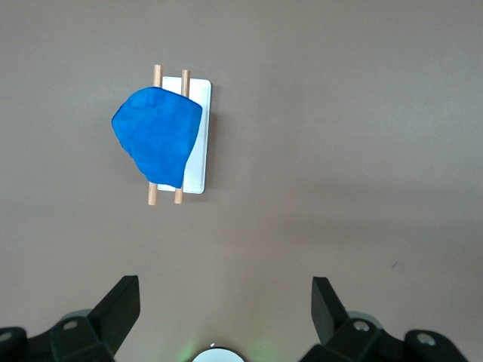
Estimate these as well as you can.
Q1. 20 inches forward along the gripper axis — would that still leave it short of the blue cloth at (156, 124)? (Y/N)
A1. N

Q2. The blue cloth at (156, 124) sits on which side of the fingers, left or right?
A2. left

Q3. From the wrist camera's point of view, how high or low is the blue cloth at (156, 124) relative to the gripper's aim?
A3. up: 5.3 inches

